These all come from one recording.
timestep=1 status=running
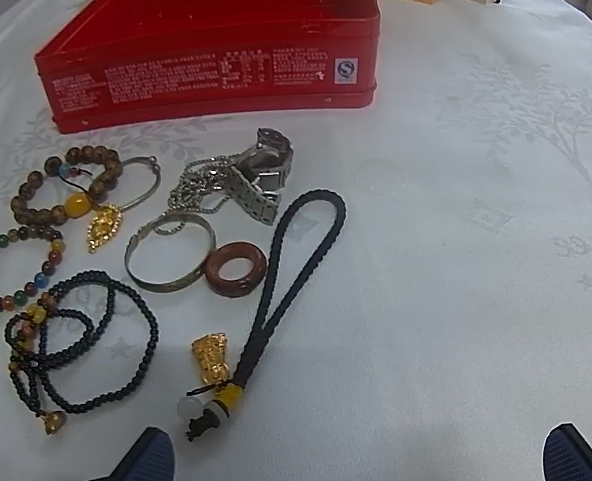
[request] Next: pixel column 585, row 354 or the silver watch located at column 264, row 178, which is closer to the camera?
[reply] pixel column 585, row 354
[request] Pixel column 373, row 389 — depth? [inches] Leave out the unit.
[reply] 6.9
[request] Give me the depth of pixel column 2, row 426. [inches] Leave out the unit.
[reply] 6.7
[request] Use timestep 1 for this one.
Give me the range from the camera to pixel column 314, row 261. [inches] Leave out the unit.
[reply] 8.6
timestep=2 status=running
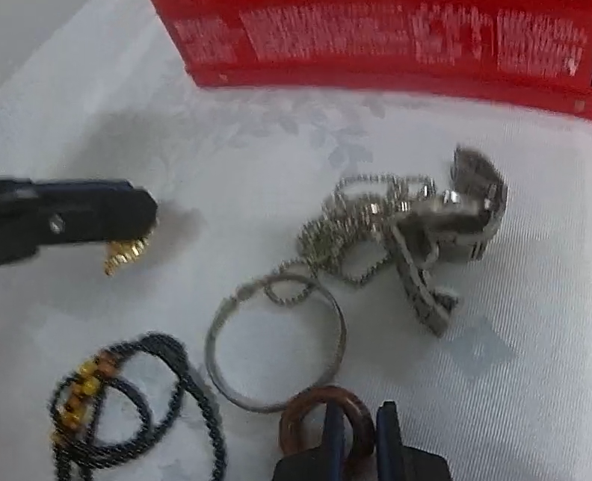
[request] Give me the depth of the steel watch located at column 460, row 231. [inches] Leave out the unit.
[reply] 5.4
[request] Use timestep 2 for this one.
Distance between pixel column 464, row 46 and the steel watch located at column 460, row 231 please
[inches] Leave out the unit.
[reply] 3.3
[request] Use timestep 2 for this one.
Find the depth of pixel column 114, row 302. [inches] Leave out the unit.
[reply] 7.4
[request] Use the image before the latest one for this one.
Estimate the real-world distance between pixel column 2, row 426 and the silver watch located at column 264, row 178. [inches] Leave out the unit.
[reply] 7.4
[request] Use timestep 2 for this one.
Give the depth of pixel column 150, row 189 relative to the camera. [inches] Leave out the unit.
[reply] 8.8
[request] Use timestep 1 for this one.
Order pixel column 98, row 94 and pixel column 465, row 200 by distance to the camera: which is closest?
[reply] pixel column 465, row 200
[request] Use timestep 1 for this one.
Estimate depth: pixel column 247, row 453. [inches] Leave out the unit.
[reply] 6.3
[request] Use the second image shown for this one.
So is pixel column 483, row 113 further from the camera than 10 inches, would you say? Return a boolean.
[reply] false
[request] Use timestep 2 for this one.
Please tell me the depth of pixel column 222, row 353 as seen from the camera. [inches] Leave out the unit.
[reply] 6.2
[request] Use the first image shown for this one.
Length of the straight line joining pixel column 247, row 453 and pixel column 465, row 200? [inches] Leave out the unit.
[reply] 7.0
